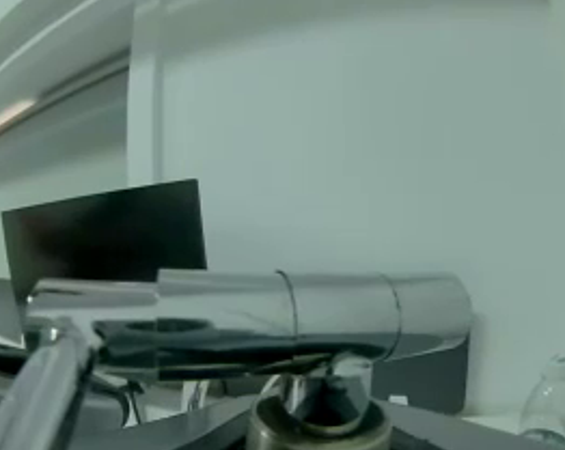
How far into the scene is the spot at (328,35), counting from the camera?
60.8 centimeters.
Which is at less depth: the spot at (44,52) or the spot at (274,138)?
The spot at (274,138).
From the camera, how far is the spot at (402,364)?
53.1 centimeters.
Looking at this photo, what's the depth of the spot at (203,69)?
71.7 centimeters.
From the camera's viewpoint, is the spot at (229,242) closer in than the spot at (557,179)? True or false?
False.
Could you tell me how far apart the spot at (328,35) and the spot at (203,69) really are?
30.0 centimeters.
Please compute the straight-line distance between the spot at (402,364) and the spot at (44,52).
147.0 centimeters.
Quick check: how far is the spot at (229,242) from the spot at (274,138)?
24.0 centimeters.
